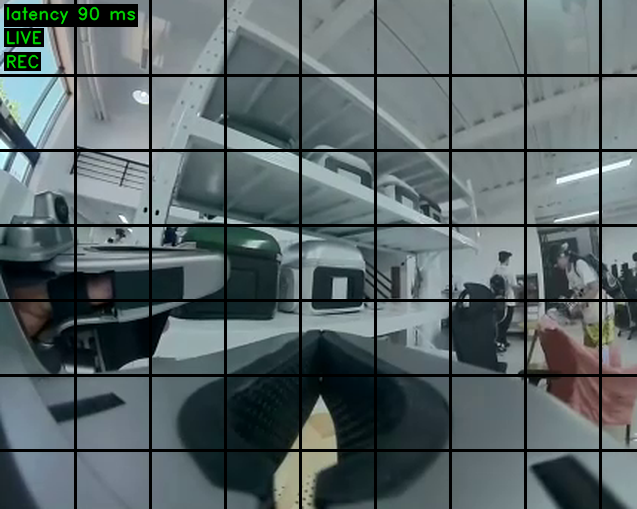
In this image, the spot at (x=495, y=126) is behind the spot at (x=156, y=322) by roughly 161 cm.
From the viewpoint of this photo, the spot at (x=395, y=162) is 119 cm away.
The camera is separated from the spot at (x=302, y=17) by 104 cm.
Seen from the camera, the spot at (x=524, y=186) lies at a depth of 288 cm.
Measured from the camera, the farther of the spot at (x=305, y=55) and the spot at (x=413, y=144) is the spot at (x=413, y=144).
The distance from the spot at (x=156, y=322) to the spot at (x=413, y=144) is 119 cm.
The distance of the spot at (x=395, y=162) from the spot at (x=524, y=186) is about 358 cm.
